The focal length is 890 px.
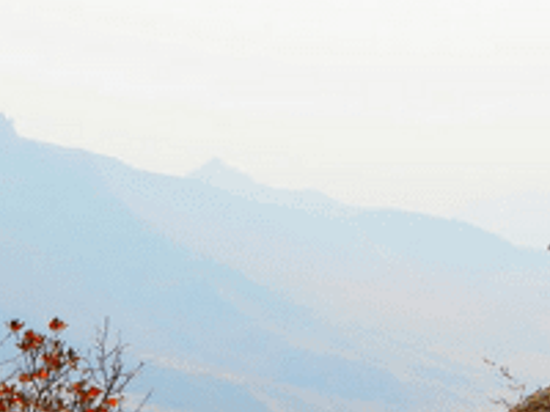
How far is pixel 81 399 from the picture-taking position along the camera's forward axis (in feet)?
22.8

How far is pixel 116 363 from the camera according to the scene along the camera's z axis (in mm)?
6894

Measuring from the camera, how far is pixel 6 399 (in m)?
6.70

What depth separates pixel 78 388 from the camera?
6.99 meters
